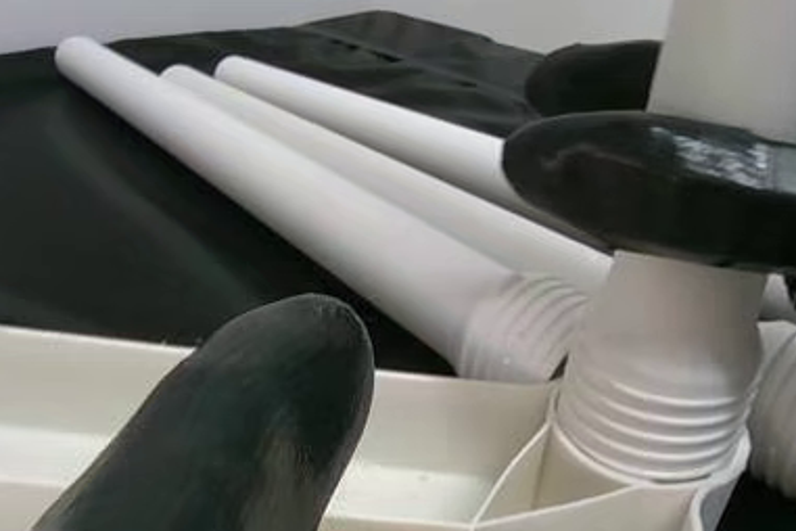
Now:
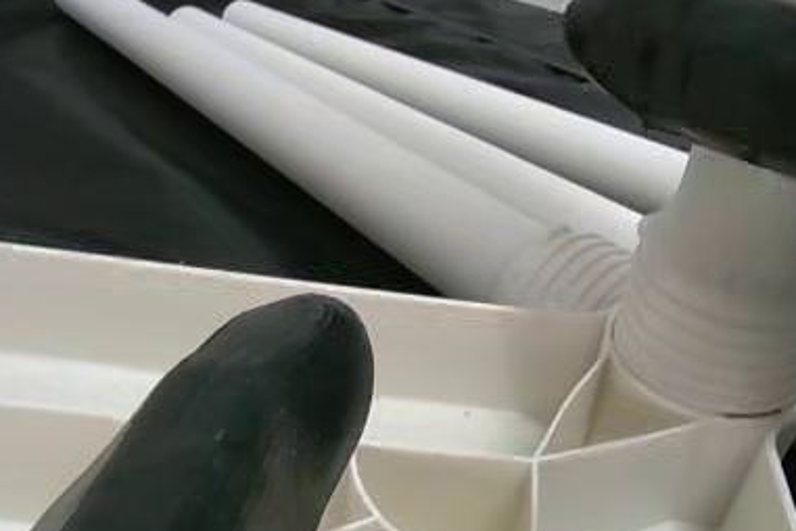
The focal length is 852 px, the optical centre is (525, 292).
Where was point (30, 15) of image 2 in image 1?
[34, 81]
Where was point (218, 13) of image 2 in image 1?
[210, 71]
